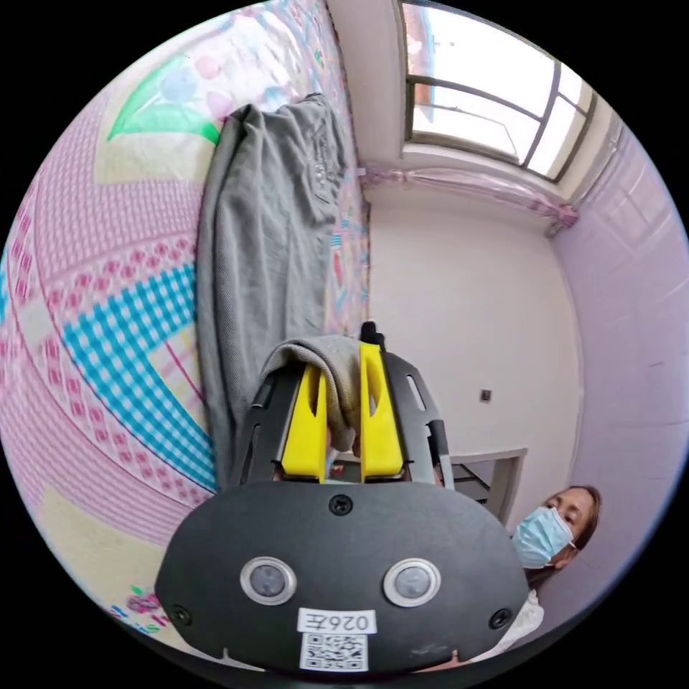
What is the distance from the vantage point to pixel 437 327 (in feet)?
4.446

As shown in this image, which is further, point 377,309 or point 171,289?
point 377,309

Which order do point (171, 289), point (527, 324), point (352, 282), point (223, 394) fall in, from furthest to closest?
point (527, 324) → point (352, 282) → point (223, 394) → point (171, 289)

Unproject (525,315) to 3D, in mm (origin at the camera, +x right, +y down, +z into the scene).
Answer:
(1439, -291, 1231)

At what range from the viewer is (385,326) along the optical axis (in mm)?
1444

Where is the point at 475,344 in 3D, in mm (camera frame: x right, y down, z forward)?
(925, -48, 1285)

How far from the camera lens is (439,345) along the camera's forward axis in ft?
4.387

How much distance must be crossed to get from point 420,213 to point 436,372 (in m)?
1.361

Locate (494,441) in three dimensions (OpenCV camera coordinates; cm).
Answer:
(109.2, 66.2, 116.8)

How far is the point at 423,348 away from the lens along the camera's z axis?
1.360m

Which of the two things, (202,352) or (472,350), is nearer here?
(202,352)

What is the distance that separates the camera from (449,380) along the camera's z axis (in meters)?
1.293

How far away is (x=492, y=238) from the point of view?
1341mm

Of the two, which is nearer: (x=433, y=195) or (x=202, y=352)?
(x=202, y=352)

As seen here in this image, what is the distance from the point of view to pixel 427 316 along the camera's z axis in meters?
1.379

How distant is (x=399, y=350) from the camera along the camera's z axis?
1401mm

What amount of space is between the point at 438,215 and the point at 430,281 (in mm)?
687

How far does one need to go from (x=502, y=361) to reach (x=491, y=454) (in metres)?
0.701

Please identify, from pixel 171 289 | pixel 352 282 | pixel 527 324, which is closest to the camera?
pixel 171 289

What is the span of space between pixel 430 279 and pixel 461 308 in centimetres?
32.1

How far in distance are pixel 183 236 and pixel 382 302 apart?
4.773 feet

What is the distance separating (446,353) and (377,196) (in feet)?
4.620

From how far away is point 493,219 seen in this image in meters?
1.353
